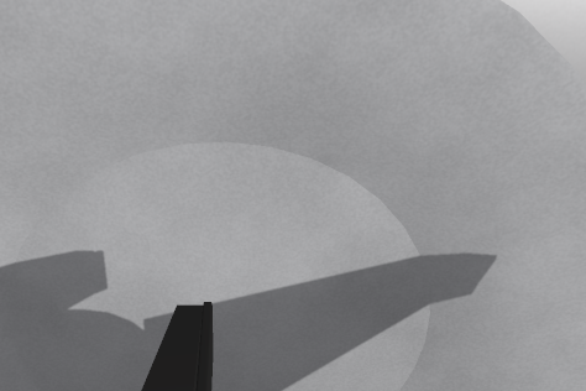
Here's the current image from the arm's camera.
The side offset from the fingertips to the plate at 237,175 works out to 0.04 meters to the left.
Looking down the gripper's axis, the fingertips are behind the plate at 237,175 by 0.04 meters.
In my own camera frame, to point at the plate at 237,175 I have to go up.
In the gripper's forward direction, the gap from the tips to point 445,319 measures 0.04 meters.
